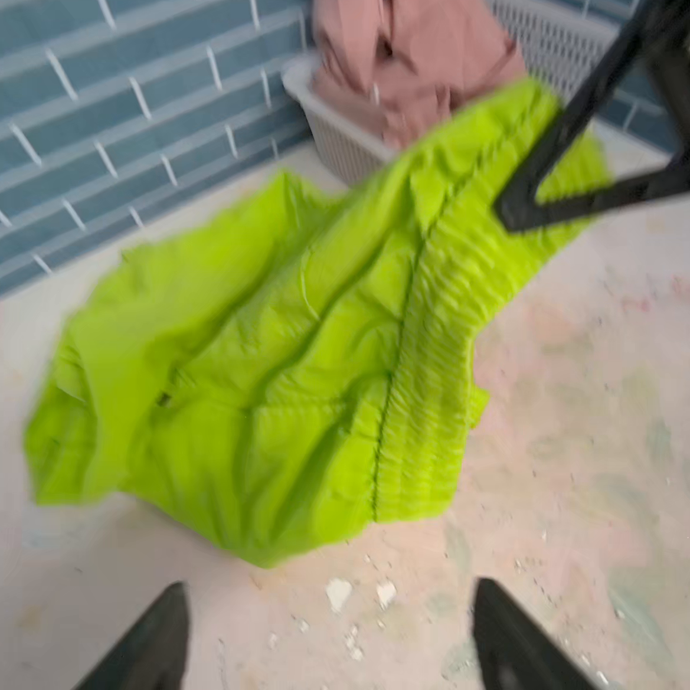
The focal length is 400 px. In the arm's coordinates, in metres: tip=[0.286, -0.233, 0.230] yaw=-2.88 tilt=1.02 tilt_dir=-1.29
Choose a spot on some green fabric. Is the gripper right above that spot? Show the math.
Green fabric: at (317, 310)
Where the gripper would land: (333, 622)
Gap right in the picture: about -0.006 m
Gap up in the picture: about 0.142 m
Picture right, in the arm's axes = (cos(yaw), sin(yaw)) = (cos(-2.88), sin(-2.88)) = (-0.966, -0.259)
Picture up, in the arm's axes = (-sin(yaw), cos(yaw)) = (0.259, -0.966)
Move = gap right * picture right + gap up * picture up = -0.006 * (-0.966, -0.259) + 0.142 * (0.259, -0.966) = (0.043, -0.136) m
Target = tip + move = (0.286, -0.233) + (0.043, -0.136) = (0.329, -0.369) m
Distance to move = sqrt(0.043^2 + (-0.136)^2) = 0.143 m
Lined up (within 0.02 m)? 0.143 >= 0.02, so no
